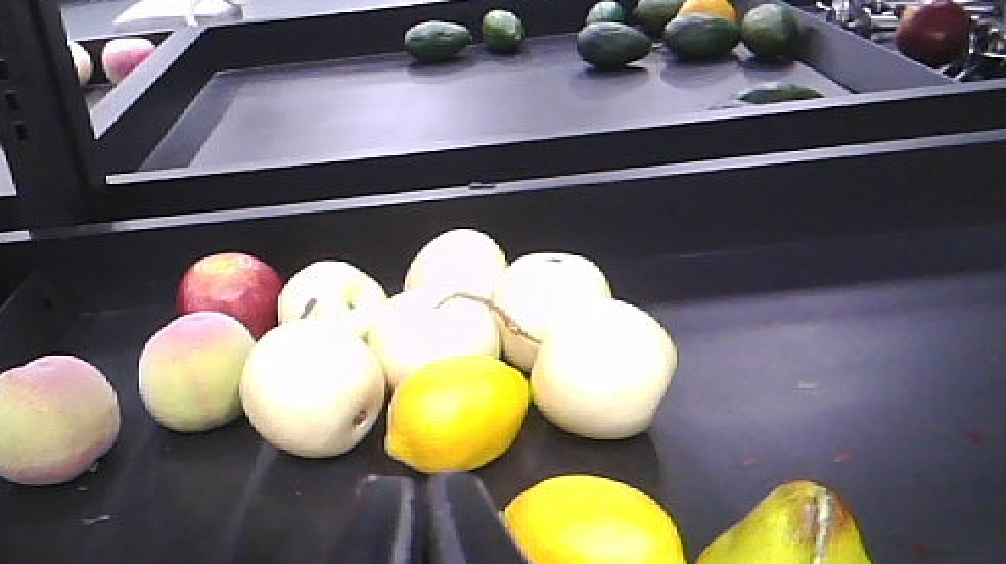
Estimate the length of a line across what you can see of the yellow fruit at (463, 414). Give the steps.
True span: about 7.8 cm
Endpoints: (389, 414), (524, 414)
Apparent span = 524 - 389 = 135 px
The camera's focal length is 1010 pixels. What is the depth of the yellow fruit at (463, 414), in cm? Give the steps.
Distance from the camera = focal length * true span / apparent span = 1010 * 7.8 / 135 = 58.4 cm
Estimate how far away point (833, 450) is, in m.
0.564
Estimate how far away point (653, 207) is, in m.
0.798
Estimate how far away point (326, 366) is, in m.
0.588
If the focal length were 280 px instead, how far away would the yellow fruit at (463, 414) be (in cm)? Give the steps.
Distance from the camera = focal length * true span / apparent span = 280 * 7.8 / 135 = 16.2 cm
